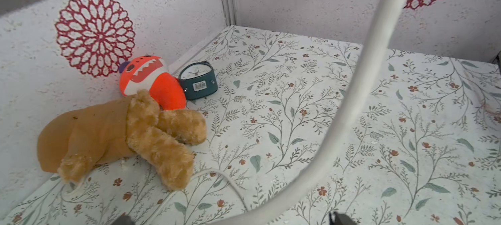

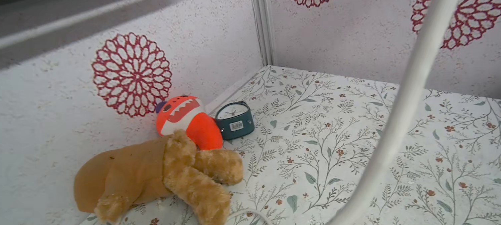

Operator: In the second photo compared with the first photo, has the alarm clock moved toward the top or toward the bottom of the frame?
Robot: Toward the bottom
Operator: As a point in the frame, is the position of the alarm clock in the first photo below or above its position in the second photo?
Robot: Above
